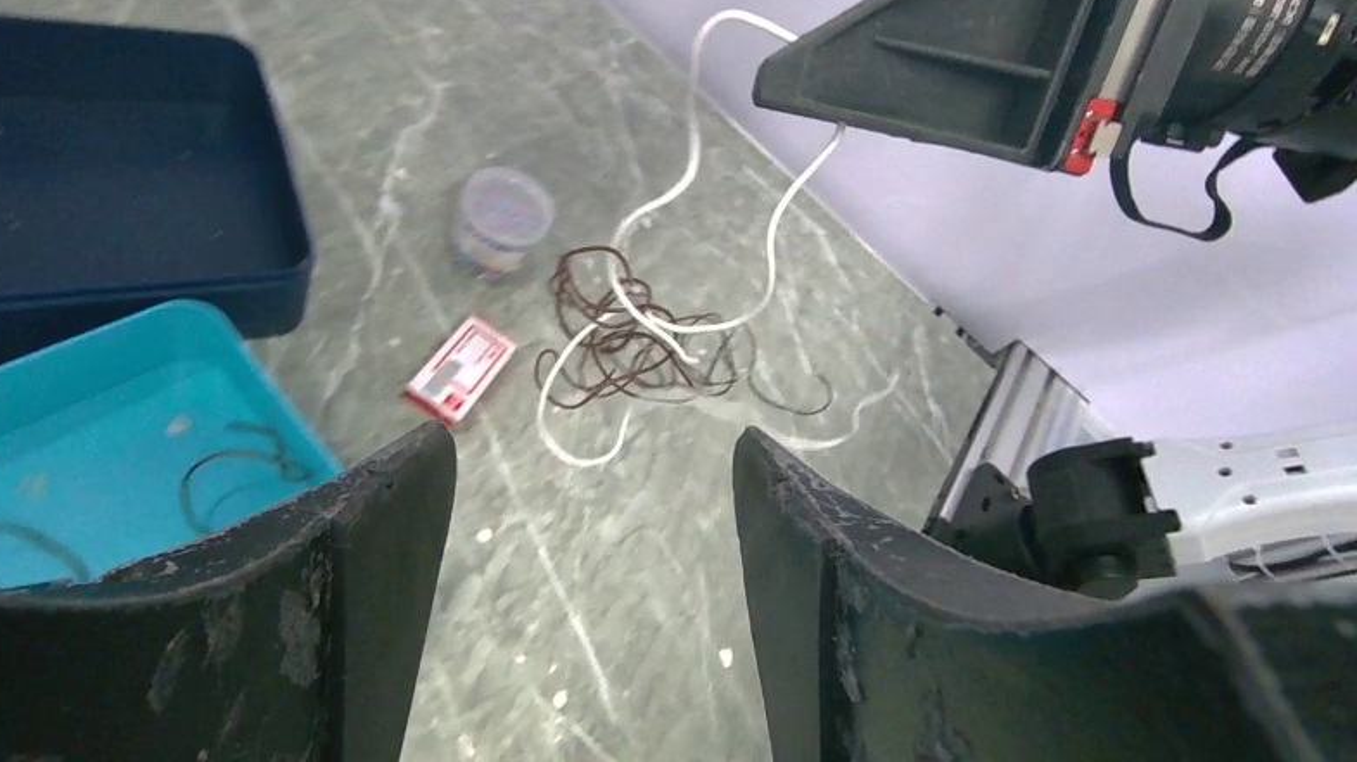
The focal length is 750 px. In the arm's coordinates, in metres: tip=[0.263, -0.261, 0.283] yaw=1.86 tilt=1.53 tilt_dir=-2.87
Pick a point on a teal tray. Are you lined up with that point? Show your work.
Teal tray: at (127, 441)
Where the gripper would land if lowered vertically: (376, 701)
Offset right in the picture ~ -0.142 m
Offset up in the picture ~ 0.103 m
Picture right, in the arm's axes = (cos(yaw), sin(yaw)) = (cos(1.86), sin(1.86)) = (-0.285, 0.958)
Picture up, in the arm's axes = (-sin(yaw), cos(yaw)) = (-0.958, -0.285)
Move = offset right * picture right + offset up * picture up = -0.142 * (-0.285, 0.958) + 0.103 * (-0.958, -0.285) = (-0.058, -0.165) m
Goal = tip + move = (0.263, -0.261) + (-0.058, -0.165) = (0.205, -0.426) m
Distance to move = sqrt((-0.058)**2 + (-0.165)**2) = 0.175 m
Lined up (within 0.02 m)? 0.175 >= 0.02, so no
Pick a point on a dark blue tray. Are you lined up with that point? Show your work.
Dark blue tray: at (97, 199)
Where the gripper would land if lowered vertically: (376, 701)
Offset right in the picture ~ -0.208 m
Offset up in the picture ~ 0.243 m
Picture right, in the arm's axes = (cos(yaw), sin(yaw)) = (cos(1.86), sin(1.86)) = (-0.285, 0.958)
Picture up, in the arm's axes = (-sin(yaw), cos(yaw)) = (-0.958, -0.285)
Move = offset right * picture right + offset up * picture up = -0.208 * (-0.285, 0.958) + 0.243 * (-0.958, -0.285) = (-0.174, -0.269) m
Goal = tip + move = (0.263, -0.261) + (-0.174, -0.269) = (0.089, -0.530) m
Distance to move = sqrt((-0.174)**2 + (-0.269)**2) = 0.320 m
Lined up (within 0.02 m)? 0.320 >= 0.02, so no
